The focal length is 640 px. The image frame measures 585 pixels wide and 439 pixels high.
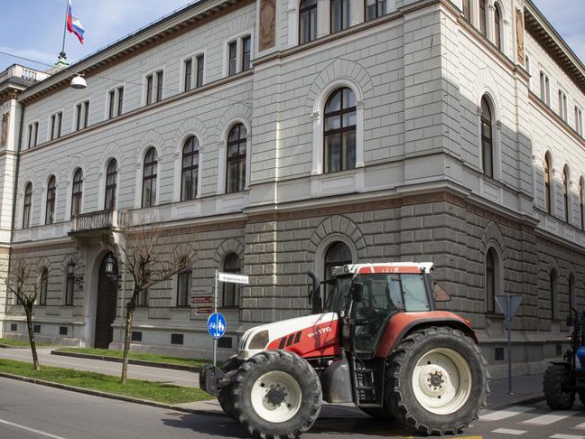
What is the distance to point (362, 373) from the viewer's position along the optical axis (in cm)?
1096

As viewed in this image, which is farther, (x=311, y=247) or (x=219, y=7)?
(x=219, y=7)

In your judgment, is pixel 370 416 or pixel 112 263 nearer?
pixel 370 416

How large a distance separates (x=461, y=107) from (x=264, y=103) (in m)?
7.85

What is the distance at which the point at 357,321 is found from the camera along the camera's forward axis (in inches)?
439

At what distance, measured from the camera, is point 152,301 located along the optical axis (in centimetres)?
3041

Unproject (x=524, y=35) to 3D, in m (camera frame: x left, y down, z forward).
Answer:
(-10.47, -8.34, 29.67)

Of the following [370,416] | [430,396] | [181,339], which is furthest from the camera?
[181,339]

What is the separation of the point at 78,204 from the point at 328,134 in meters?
18.8

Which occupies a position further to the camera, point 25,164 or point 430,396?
point 25,164

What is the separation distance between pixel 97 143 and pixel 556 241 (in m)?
24.5

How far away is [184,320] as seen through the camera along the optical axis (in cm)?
2878

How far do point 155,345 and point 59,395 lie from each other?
13796mm

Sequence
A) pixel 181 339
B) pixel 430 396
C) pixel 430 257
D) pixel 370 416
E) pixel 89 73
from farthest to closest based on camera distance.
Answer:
pixel 89 73
pixel 181 339
pixel 430 257
pixel 370 416
pixel 430 396

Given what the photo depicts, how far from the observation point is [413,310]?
37.5ft

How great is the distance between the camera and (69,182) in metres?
37.3

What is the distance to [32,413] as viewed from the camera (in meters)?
12.5

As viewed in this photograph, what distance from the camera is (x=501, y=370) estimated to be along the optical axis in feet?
74.6

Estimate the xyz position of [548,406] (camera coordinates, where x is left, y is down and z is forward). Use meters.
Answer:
(-6.02, 4.39, 15.54)

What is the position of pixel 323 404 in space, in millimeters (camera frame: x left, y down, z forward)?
(-718, 4313, 15108)

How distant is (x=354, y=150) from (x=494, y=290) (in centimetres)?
743

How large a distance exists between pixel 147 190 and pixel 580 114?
995 inches

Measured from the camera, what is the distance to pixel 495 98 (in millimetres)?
25521
